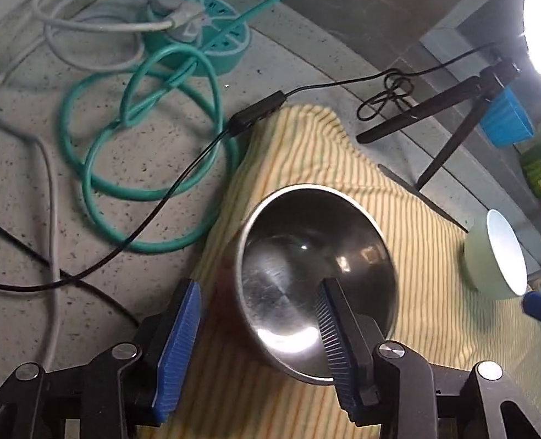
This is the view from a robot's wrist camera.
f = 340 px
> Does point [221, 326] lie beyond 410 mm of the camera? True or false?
False
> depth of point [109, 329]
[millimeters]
Approximately 187 mm
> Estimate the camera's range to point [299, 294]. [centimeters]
Approximately 21 cm
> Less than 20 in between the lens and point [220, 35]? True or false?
True
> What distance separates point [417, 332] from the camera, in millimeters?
Approximately 276 mm
